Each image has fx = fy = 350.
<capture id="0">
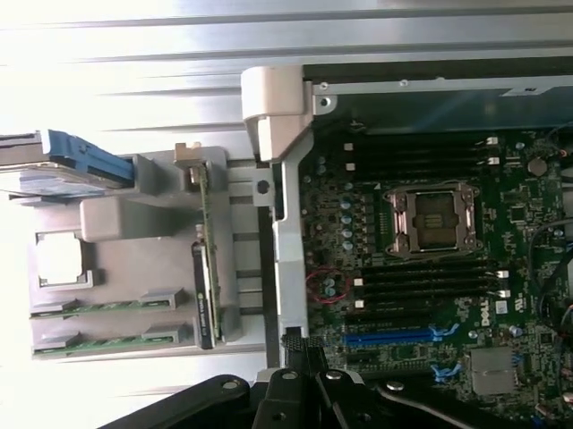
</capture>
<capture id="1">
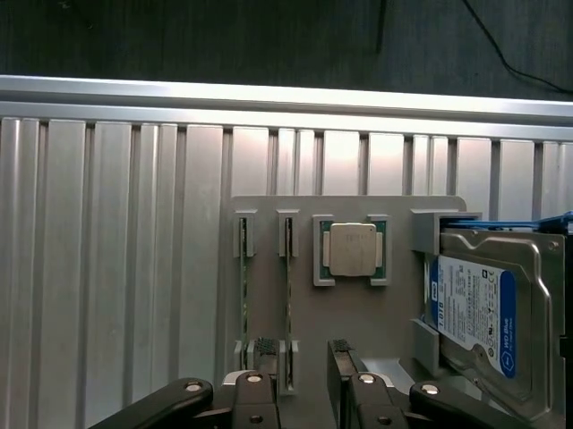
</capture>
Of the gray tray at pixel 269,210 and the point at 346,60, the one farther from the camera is the point at 346,60.
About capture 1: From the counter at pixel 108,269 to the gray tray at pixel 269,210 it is 14.9 centimeters.
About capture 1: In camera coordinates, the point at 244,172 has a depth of 30.7 centimeters.
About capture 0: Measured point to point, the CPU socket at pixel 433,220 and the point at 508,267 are 9.6 centimeters apart.
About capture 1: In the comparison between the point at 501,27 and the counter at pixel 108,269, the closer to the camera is the counter at pixel 108,269.
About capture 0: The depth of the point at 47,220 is 36.5 centimeters.
